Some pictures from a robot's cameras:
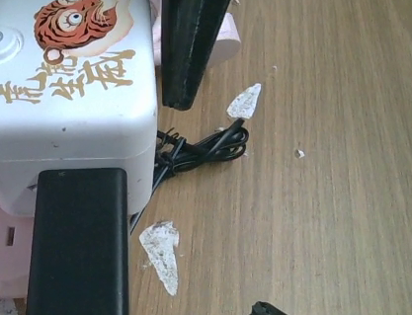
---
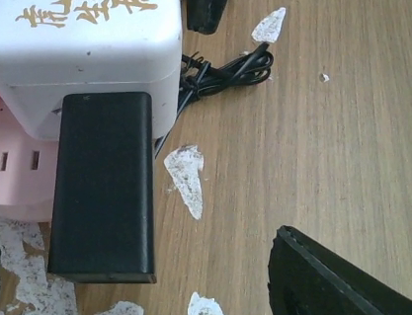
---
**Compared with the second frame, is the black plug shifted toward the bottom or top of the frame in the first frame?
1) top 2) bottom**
2)

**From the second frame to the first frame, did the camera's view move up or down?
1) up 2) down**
1)

